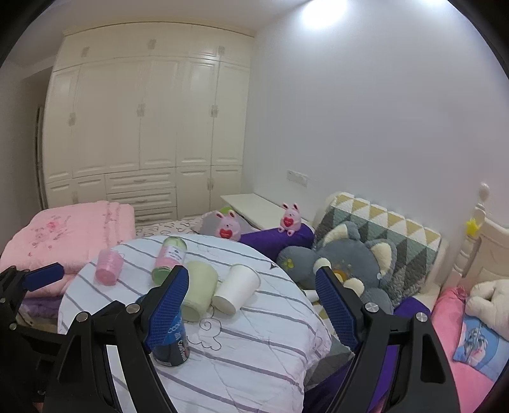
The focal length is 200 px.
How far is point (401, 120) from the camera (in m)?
0.703
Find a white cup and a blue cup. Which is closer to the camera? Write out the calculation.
White cup: at (237, 289), depth ≈ 33.9 cm
Blue cup: at (171, 342), depth ≈ 19.9 cm
Depths: 19.9 < 33.9
Answer: blue cup
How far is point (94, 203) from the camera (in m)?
1.217
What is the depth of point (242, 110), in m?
2.016
